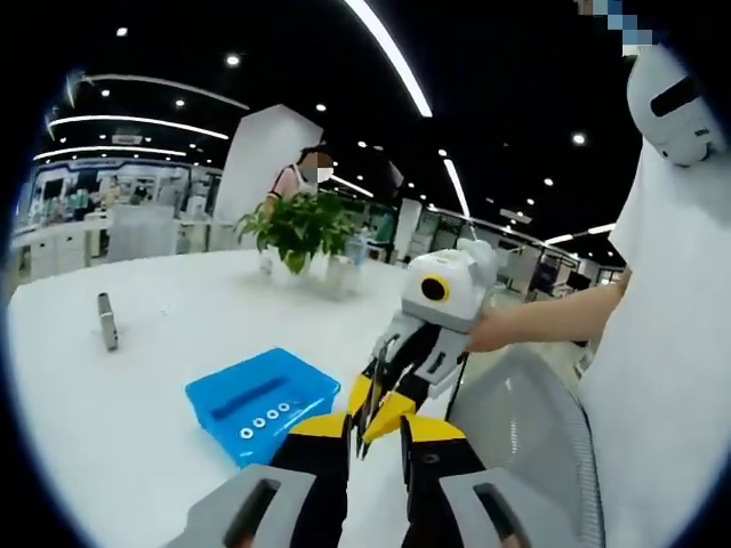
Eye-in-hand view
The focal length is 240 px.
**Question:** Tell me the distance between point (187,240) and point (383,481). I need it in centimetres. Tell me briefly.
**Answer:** Roughly 358.1 centimetres.

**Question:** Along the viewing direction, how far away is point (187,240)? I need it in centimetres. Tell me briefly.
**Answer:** About 246.9 centimetres from the camera.

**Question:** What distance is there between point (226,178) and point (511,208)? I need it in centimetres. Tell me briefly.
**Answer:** 522.5 centimetres

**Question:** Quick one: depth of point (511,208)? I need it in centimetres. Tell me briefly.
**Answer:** Roughly 427.0 centimetres from the viewpoint.

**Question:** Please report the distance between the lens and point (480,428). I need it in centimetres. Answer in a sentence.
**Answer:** The camera is 28.2 centimetres from point (480,428).

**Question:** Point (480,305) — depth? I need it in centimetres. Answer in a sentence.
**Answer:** I'd estimate 20.9 centimetres.

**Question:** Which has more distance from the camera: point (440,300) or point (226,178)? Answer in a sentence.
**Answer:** My answer is point (226,178).

